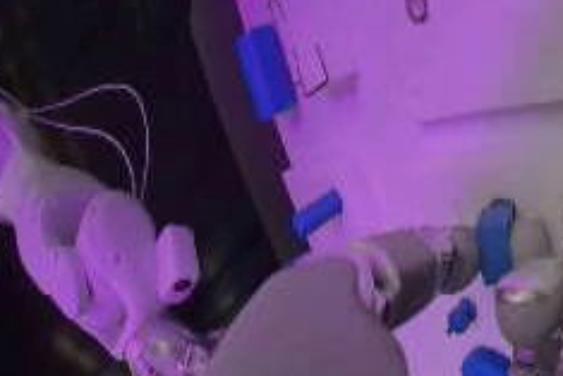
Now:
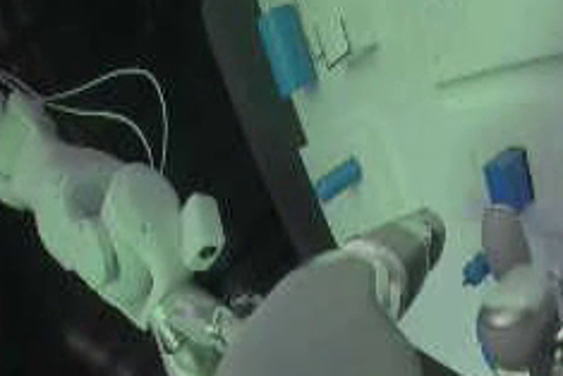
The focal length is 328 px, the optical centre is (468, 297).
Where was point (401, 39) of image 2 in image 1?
[381, 71]
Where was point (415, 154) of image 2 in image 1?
[397, 194]
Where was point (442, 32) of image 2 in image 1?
[423, 67]
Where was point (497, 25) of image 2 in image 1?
[483, 63]
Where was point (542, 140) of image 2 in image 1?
[532, 195]
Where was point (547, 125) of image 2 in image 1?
[537, 180]
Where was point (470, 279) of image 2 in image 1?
[455, 326]
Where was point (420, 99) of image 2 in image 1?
[401, 137]
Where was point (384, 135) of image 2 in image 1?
[365, 170]
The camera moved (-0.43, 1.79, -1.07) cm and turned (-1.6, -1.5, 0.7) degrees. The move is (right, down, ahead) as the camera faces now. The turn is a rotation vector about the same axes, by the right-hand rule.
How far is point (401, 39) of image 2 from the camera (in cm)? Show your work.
In image 1: (381, 71)
Lens distortion: too large to triangulate
Depth by eye ≈ 14.9 cm
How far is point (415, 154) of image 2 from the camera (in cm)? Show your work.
In image 1: (397, 194)
Lens distortion: too large to triangulate
Depth by eye ≈ 18.5 cm
